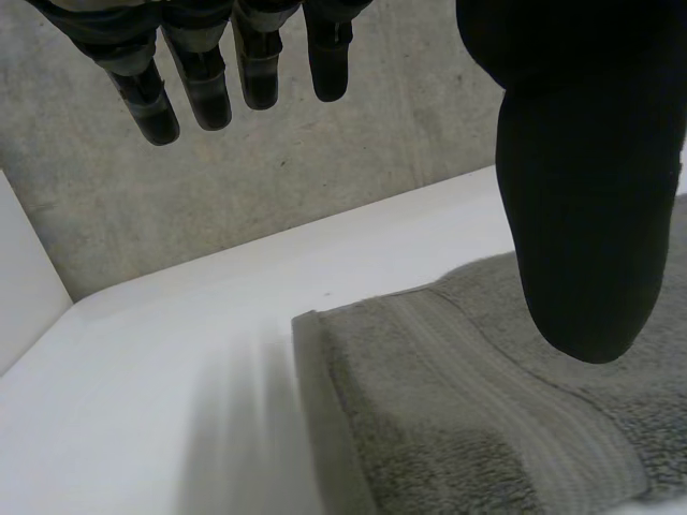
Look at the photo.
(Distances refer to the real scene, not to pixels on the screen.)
Euclidean distance the point at (x=9, y=278) to the point at (x=159, y=226) - 19.4 centimeters
the point at (x=407, y=93) depth value - 65.8 centimeters
Distance (the point at (x=415, y=218), the point at (x=256, y=236)) - 25.5 centimeters
the point at (x=177, y=166) depth (from camera) - 60.8 centimeters
depth reading for the point at (x=159, y=226) - 62.5 centimeters
the point at (x=190, y=262) depth - 63.5 centimeters
point-to-point distance the point at (x=190, y=262)–the point at (x=177, y=166) - 14.1 centimeters
